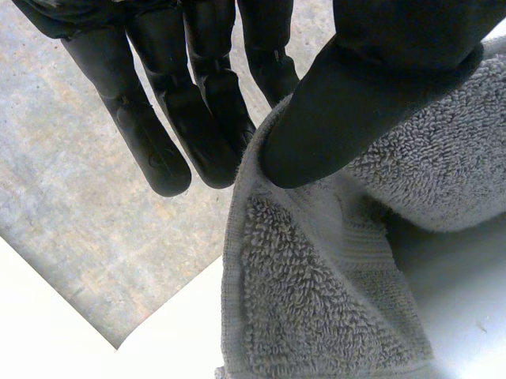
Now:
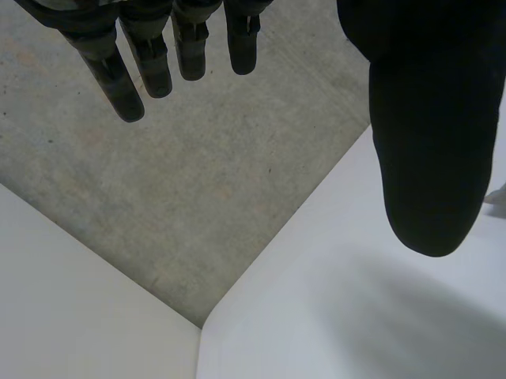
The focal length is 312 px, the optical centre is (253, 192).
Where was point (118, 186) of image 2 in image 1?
[59, 187]
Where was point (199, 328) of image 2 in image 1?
[115, 349]
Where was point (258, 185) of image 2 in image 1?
[204, 211]
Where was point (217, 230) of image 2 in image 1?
[154, 249]
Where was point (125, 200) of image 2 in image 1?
[63, 202]
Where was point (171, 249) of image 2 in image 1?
[102, 261]
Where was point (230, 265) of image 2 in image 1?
[161, 286]
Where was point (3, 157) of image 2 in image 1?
out of view
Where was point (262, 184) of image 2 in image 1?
[208, 210]
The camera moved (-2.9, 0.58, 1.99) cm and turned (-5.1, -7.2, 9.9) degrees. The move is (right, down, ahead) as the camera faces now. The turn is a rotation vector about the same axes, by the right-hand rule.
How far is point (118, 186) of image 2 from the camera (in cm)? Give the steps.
In image 1: (59, 187)
Lens distortion: small
With the camera's turn undone = (59, 187) rotated by (5.1, 7.2, -9.9) degrees = (109, 189)
Shift in x = 109 − 118 = -9 px, too small to triangulate
Depth ≈ 62.1 cm
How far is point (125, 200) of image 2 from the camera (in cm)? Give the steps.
In image 1: (63, 202)
Lens distortion: small
With the camera's turn undone = (63, 202) rotated by (5.1, 7.2, -9.9) degrees = (115, 202)
Shift in x = 115 − 125 = -10 px
Pixels from centre = 115 − 253 = -138 px
Depth = (focal length × move right − pixels from centre × move ahead) ÷ shift = (312 × (-2.9) − (-138) × 1.99) ÷ (-10) = (-904.8 − (-274.62)) ÷ (-10) = -630.18 ÷ (-10) = 63.0 cm
